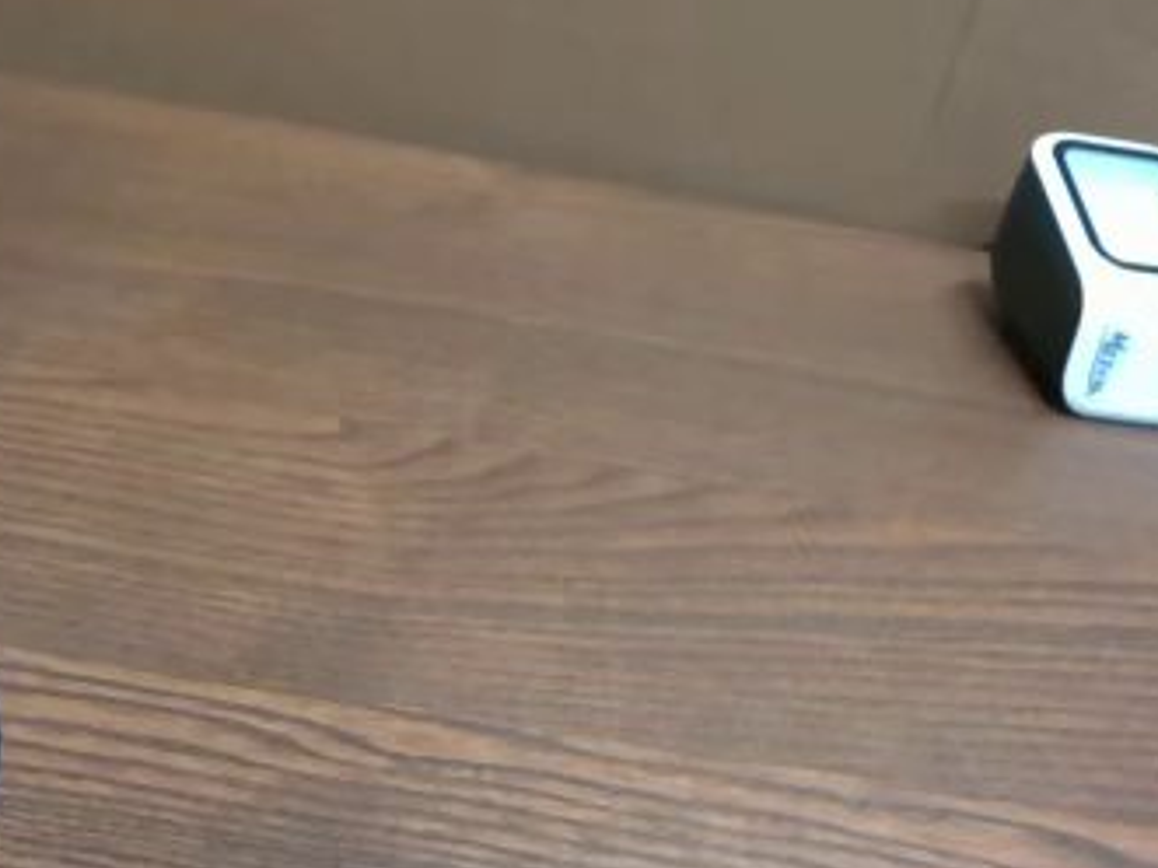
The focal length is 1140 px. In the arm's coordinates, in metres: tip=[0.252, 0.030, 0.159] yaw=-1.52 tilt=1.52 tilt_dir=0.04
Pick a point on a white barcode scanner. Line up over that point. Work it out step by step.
White barcode scanner: pixel (1135, 313)
Going straight down, the gripper lands: below the picture
Offset right in the picture ≈ 0.261 m
Offset up in the picture ≈ 0.344 m
Picture right, in the arm's axes = (cos(yaw), sin(yaw)) = (cos(-1.52), sin(-1.52)) = (0.051, -0.999)
Picture up, in the arm's axes = (-sin(yaw), cos(yaw)) = (0.999, 0.051)
Move = offset right · picture right + offset up · picture up = 0.261 · (0.051, -0.999) + 0.344 · (0.999, 0.051) = (0.357, -0.243) m
Goal = tip + move = (0.252, 0.030) + (0.357, -0.243) = (0.609, -0.213) m
Length of the move = √(0.357² + (-0.243)²) = 0.432 m
Lined up to begin with (within 0.02 m)? 0.432 ≥ 0.02, so no
